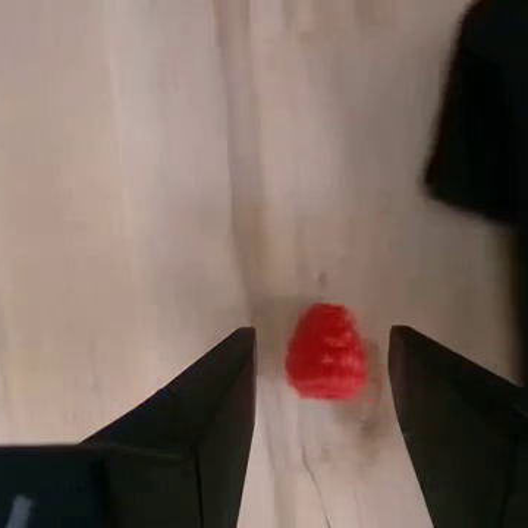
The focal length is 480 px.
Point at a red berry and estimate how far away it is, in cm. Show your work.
Pixel: (327, 352)
Endpoints: (327, 304), (327, 399)
Size in pixels = 399 - 304 = 95 px
Physical size ≈ 2.7 cm
Depth = focal length · physical size / size in pixels = 480 · 2.7 / 95 = 13.6 cm
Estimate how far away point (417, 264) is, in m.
0.143
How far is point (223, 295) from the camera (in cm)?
14.5
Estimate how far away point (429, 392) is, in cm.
8.2
